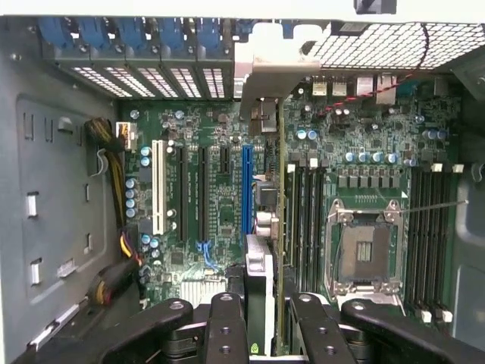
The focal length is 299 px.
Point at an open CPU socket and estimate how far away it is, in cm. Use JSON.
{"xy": [363, 254], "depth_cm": 29.1}
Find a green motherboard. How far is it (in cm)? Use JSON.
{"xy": [219, 220], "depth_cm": 28.6}
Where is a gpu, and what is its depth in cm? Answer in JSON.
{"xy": [261, 292], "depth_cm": 12.7}
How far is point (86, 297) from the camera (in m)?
0.220
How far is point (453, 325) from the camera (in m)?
0.295
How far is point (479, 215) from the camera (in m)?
0.269
